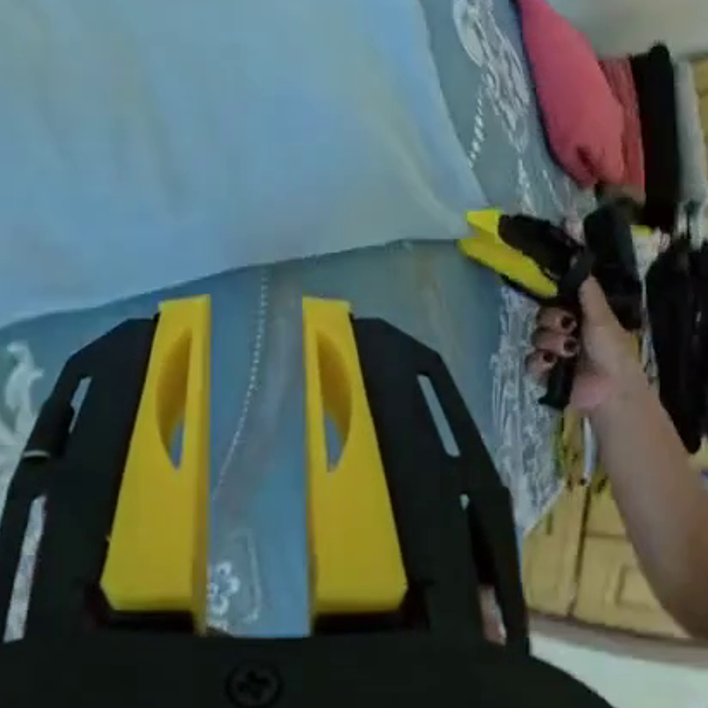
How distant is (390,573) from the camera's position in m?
0.070

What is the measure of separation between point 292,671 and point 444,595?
0.026 meters

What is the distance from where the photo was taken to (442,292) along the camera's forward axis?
1.182ft

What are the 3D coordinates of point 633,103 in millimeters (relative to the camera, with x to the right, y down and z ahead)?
(641, -523, 896)

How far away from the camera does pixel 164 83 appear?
0.163 m

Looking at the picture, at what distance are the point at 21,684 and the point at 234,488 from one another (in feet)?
0.538

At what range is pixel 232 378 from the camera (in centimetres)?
20.4

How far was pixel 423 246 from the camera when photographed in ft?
1.120

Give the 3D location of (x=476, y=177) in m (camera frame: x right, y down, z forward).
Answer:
(0.122, -0.164, 0.440)

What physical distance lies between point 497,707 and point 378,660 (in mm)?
17

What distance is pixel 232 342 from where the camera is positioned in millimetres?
205

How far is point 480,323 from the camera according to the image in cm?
41.1

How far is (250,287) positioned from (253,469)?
0.272 feet

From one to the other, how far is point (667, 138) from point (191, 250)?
107.8 centimetres

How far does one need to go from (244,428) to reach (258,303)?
0.058m

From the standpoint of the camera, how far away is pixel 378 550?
7.2 cm

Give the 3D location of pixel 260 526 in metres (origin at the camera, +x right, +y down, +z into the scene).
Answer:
(-0.042, 0.082, 0.216)

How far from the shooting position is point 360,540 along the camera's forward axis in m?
0.073
